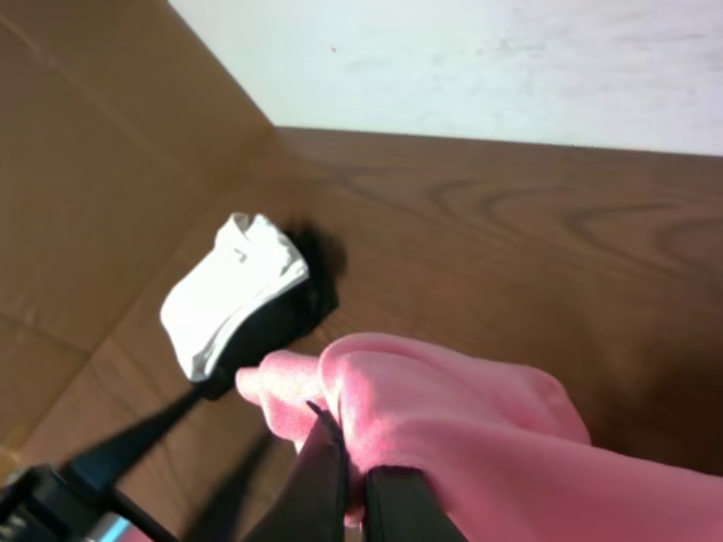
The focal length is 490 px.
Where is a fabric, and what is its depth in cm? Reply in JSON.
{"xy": [255, 265], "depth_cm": 65.8}
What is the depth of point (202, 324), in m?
0.65
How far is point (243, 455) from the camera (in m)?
0.59
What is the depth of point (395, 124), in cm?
77.9
